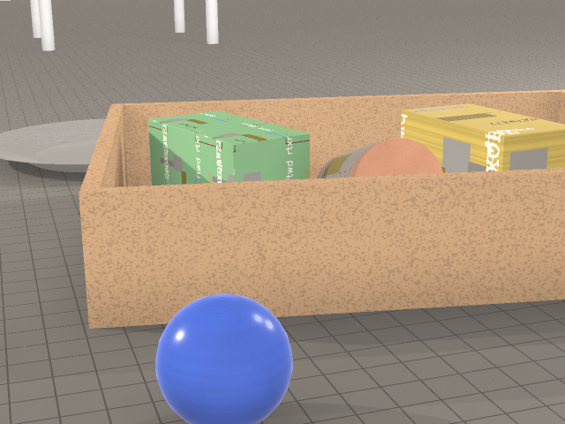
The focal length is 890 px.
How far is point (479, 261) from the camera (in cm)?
49.6
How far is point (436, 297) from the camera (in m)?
0.498
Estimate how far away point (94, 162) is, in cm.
52.8
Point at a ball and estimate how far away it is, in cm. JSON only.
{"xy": [223, 361], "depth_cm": 34.2}
